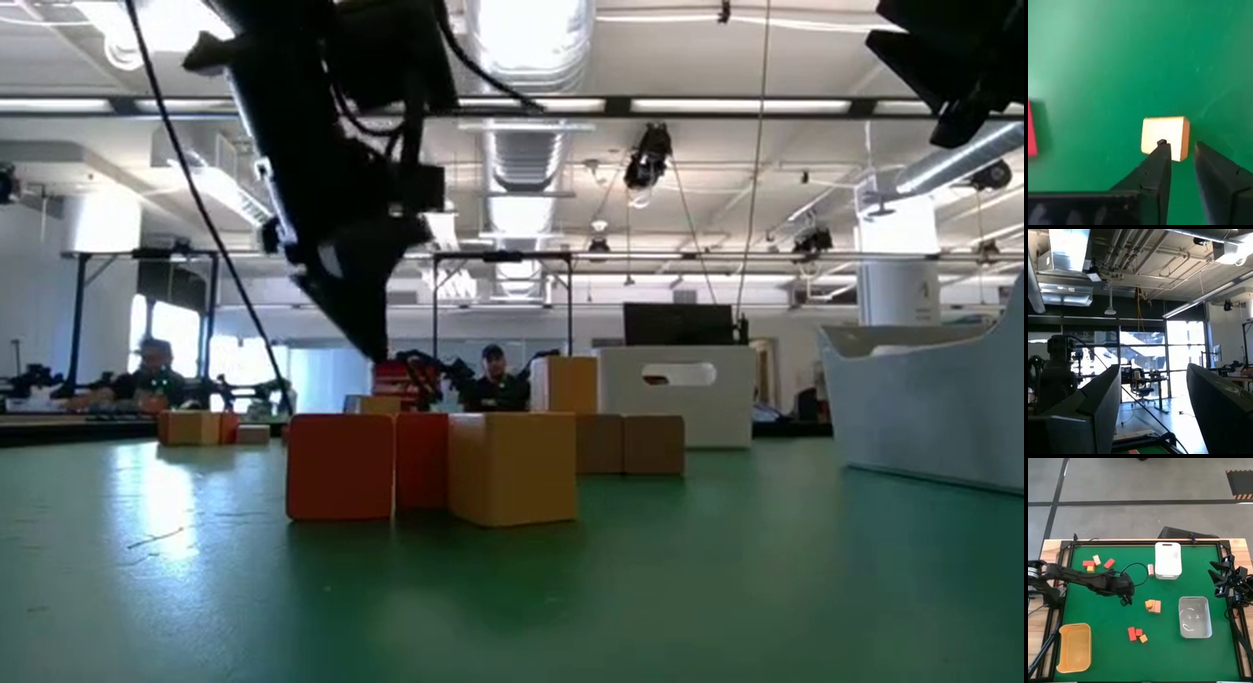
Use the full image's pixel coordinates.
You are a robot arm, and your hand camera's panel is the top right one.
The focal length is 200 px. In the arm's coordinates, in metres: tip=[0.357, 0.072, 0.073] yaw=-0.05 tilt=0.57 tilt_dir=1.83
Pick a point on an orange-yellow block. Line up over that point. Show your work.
Orange-yellow block: at (1165, 137)
Spot straight below the gripper: (1193, 151)
Error right in the image: about -0.020 m
Error up in the image: about 0.011 m
Image right, in the arm's axes = (cos(yaw), sin(yaw)) = (cos(-0.05), sin(-0.05)) = (0.999, -0.050)
Image up, in the arm's axes = (-sin(yaw), cos(yaw)) = (0.050, 0.999)
Move = error right * image right + error up * image up = -0.020 * (0.999, -0.050) + 0.011 * (0.050, 0.999) = (-0.019, 0.012) m
Goal = tip + move = (0.357, 0.072) + (-0.019, 0.012) = (0.338, 0.084) m
Distance to move = sqrt((-0.019)^2 + 0.012^2) = 0.022 m
Already lined up (within 0.02 m)? 0.022 >= 0.02, so no
